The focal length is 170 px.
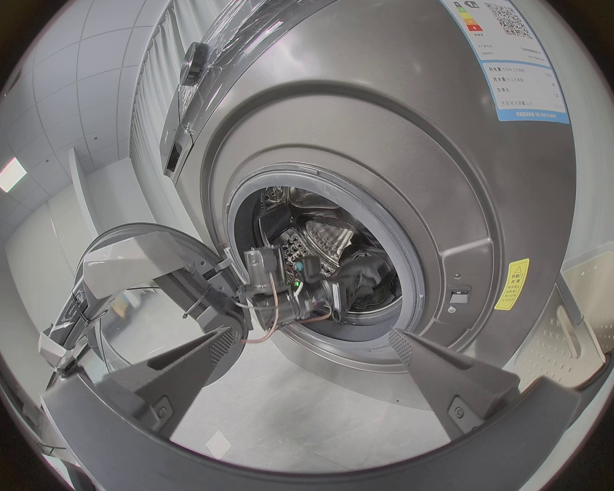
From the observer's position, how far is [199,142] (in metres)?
0.19

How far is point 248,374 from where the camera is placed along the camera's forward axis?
0.59 meters

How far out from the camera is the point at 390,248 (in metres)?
0.14

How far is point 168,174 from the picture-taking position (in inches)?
12.02

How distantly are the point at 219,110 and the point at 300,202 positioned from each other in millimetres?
408

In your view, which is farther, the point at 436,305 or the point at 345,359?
the point at 345,359

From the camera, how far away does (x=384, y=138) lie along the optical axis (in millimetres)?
95

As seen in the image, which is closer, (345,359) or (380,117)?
(380,117)

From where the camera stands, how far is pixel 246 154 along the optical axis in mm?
172

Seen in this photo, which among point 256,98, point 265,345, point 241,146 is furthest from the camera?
point 265,345

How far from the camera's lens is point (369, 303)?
0.31 metres

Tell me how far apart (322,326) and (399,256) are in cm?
25.9

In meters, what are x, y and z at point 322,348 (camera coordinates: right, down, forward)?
(0.033, 0.224, 0.332)

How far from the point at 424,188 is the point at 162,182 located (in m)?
2.61

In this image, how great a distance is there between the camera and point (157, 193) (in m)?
2.02

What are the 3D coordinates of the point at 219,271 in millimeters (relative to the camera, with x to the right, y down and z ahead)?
(-185, 56, 331)

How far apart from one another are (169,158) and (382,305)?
507 millimetres

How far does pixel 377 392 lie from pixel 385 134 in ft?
1.71

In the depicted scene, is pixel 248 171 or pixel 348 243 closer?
pixel 248 171

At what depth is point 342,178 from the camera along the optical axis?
13.0 centimetres

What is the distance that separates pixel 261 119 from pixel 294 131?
4.0cm

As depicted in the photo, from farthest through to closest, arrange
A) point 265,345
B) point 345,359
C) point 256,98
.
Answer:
point 265,345 > point 345,359 > point 256,98

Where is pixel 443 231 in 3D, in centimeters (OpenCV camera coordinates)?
(10.4, -1.0, 10.6)
